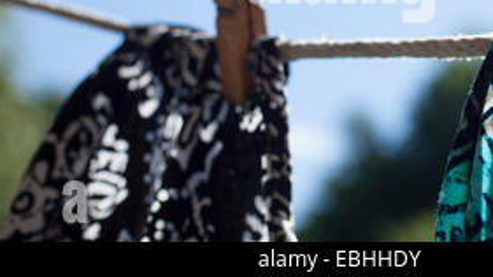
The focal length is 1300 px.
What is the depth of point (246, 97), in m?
0.43
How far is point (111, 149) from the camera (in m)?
0.43
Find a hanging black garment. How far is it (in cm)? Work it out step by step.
Position in the image: (162, 149)
Opposite edges: (18, 191), (285, 118)
Size in pixels = √((285 − 18)² + (191 − 118)²) = 277 px
True size ≈ 9.1 cm
Depth = focal length × true size ÷ size in pixels = 1300 × 9.1 ÷ 277 = 42.7 cm
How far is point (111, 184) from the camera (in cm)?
42.5
